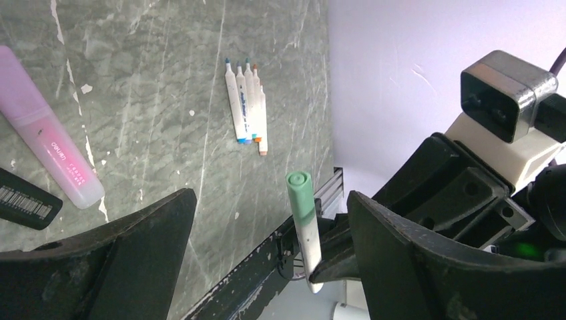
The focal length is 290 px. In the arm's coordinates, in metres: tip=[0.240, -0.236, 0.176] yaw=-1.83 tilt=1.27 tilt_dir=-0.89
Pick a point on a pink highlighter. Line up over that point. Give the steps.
Pink highlighter: at (26, 110)
Going straight down, the gripper lands at: (270, 195)
Gap right in the image ≈ -0.046 m
Gap up in the image ≈ 0.048 m
Image right, in the arm's axes = (cos(yaw), sin(yaw)) = (cos(-1.83), sin(-1.83)) = (-0.256, -0.967)
Image up, in the arm's axes = (-sin(yaw), cos(yaw)) = (0.967, -0.256)
Move = gap right × image right + gap up × image up = -0.046 × (-0.256, -0.967) + 0.048 × (0.967, -0.256) = (0.058, 0.032) m
Target = tip + move = (0.240, -0.236) + (0.058, 0.032) = (0.298, -0.204) m
Distance to move = √(0.058² + 0.032²) = 0.066 m
Lined up to begin with (within 0.02 m)? 0.066 ≥ 0.02, so no
